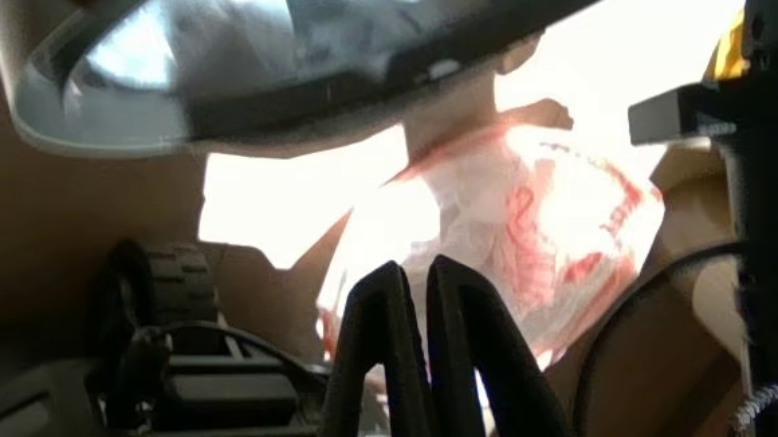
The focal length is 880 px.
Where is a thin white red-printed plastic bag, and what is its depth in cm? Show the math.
Position in the image: (517, 201)
Opposite edges: (342, 234), (648, 252)
Span in pixels = sqrt((648 - 342)^2 + (252 - 234)^2) = 307 px
Actual span: about 26.7 cm
Depth = focal length * actual span / span in pixels = 880 * 26.7 / 307 = 76.5 cm
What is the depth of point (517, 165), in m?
0.780
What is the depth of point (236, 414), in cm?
57.4
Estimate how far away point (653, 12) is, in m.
0.848
